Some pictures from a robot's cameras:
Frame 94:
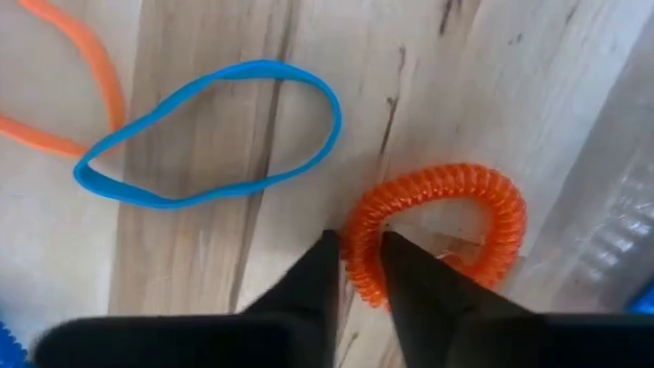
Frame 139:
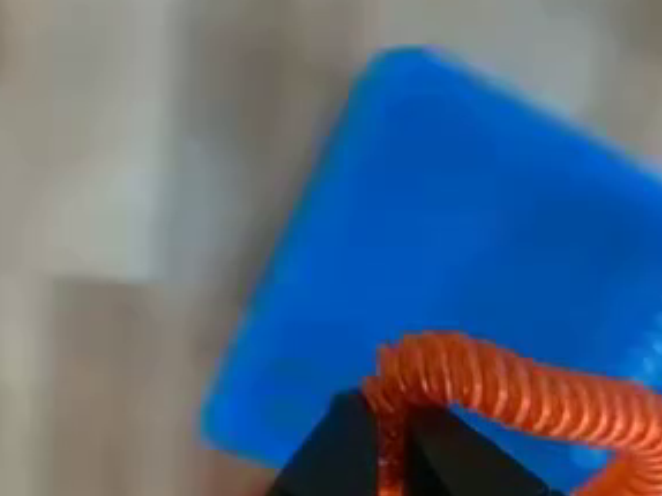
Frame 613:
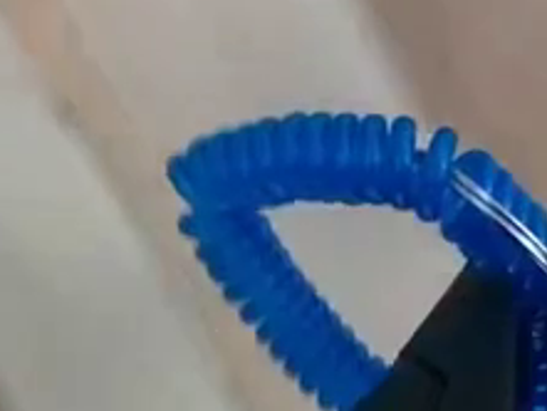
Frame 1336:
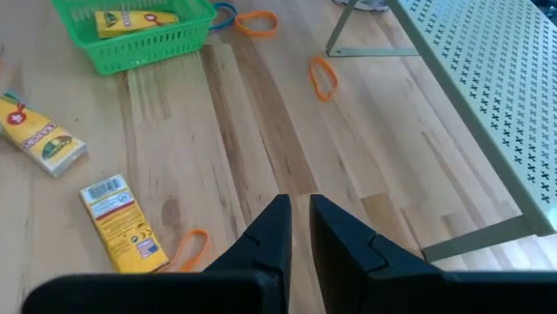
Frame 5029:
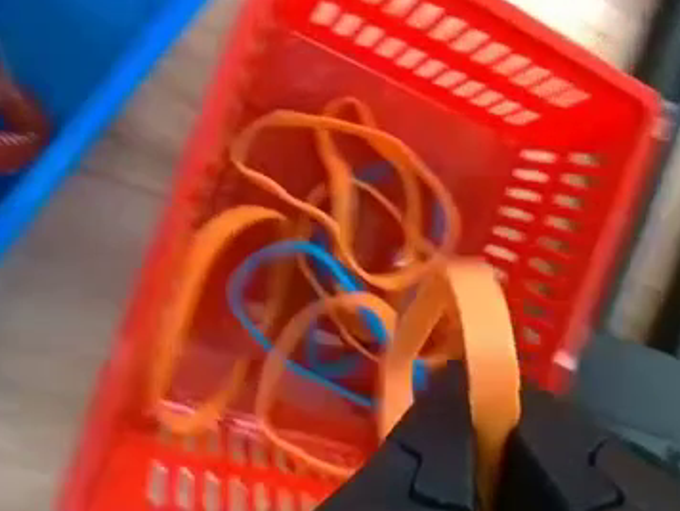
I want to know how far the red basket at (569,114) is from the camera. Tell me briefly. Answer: The depth is 18.2 cm.
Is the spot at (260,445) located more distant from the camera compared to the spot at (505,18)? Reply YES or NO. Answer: YES.
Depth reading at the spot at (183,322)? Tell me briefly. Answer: Approximately 16.9 cm.
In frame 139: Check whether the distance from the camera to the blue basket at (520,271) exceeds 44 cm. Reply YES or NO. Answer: NO.
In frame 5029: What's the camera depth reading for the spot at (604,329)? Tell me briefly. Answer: Estimated at 21.7 cm.
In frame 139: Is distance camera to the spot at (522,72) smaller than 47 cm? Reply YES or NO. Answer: YES.
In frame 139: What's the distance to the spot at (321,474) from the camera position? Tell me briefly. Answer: Roughly 7.6 cm from the viewpoint.
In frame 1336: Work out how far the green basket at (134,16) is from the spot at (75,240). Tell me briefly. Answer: Around 27.1 cm, point to point.
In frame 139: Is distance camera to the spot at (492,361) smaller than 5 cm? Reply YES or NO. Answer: NO.
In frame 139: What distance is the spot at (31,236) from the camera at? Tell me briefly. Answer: 23.5 cm.
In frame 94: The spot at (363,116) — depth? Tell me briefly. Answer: Roughly 8.6 cm.
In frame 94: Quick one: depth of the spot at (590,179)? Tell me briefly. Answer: That's 8.9 cm.
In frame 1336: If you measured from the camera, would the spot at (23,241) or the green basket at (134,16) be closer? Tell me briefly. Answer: The closer one is the spot at (23,241).
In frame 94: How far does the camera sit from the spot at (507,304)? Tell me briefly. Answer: Estimated at 6.0 cm.
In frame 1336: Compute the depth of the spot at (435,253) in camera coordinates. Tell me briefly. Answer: The camera is 32.0 cm from the spot at (435,253).
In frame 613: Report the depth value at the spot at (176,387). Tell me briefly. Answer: Estimated at 16.6 cm.
